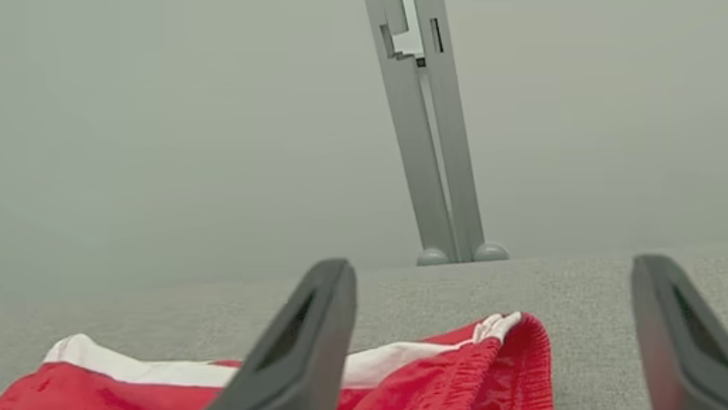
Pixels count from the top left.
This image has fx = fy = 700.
point-to-point distance the surface at (266, 92)–the surface at (417, 166) (centimeters) ... 18.5
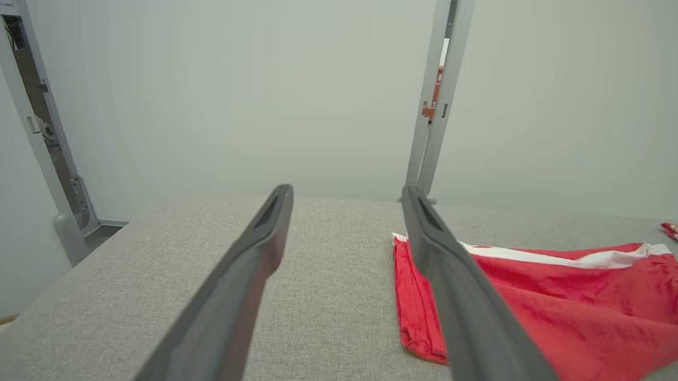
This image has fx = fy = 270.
point-to-point distance the garment at (564, 305)–the surface at (272, 22) (centimeters) ... 69.3
